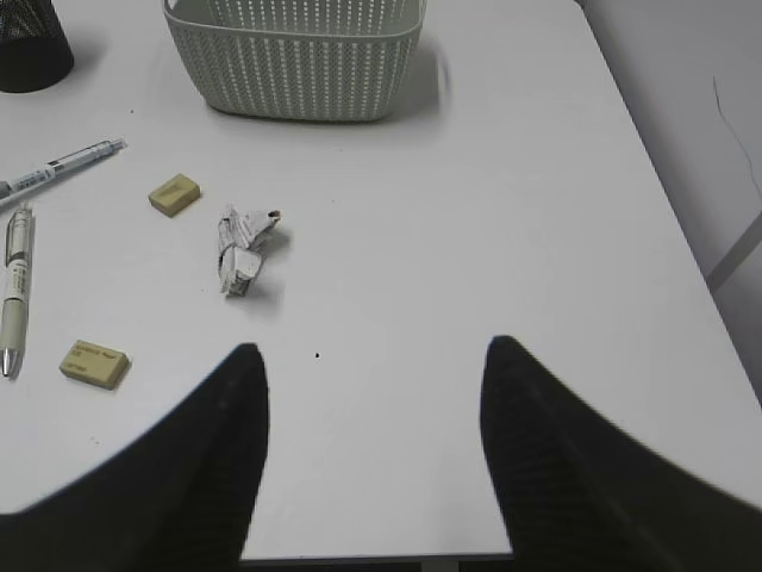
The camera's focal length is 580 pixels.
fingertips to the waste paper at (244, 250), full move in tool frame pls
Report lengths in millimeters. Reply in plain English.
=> It's 83 mm to the left, 79 mm down and 257 mm forward.
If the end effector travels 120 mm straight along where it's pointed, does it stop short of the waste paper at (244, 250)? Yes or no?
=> yes
